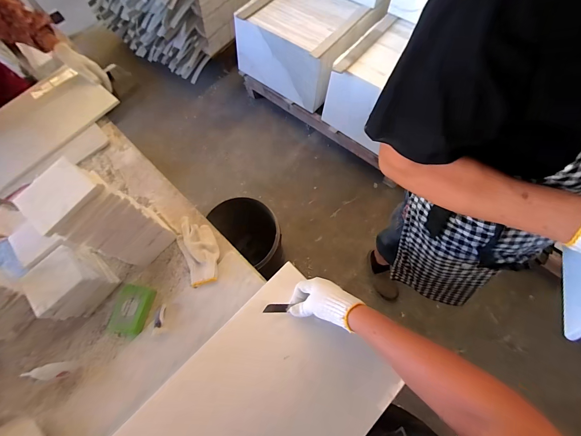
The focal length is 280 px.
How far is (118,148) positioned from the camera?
816mm

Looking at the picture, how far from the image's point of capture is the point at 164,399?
493 millimetres

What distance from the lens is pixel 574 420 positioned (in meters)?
1.133

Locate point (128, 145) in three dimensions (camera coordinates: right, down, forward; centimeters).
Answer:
(-47.6, -21.2, 82.0)

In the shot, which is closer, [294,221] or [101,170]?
[101,170]

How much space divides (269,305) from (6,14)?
109.7 centimetres

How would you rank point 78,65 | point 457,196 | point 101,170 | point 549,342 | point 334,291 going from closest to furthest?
point 457,196 < point 334,291 < point 101,170 < point 78,65 < point 549,342

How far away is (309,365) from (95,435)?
0.416m

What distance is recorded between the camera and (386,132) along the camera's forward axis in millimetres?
357

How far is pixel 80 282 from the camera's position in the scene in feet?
1.767

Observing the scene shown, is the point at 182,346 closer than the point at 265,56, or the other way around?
the point at 182,346

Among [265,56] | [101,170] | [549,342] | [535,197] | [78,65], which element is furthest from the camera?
[265,56]

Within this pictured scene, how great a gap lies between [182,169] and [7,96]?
0.786m

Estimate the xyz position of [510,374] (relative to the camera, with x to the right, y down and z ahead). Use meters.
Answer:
(0.981, 0.697, 1.249)

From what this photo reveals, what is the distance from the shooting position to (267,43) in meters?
1.499

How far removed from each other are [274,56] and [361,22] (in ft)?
1.537

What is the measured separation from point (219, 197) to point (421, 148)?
4.605ft

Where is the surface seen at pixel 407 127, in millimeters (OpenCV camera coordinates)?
(141, -109, 336)

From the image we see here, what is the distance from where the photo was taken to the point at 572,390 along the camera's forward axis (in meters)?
1.141

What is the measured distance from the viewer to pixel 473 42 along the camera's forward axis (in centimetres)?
23.9

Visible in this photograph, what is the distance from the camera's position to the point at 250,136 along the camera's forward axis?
6.098 ft

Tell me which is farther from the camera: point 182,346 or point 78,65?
point 78,65

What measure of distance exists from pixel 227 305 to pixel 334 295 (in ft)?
0.799
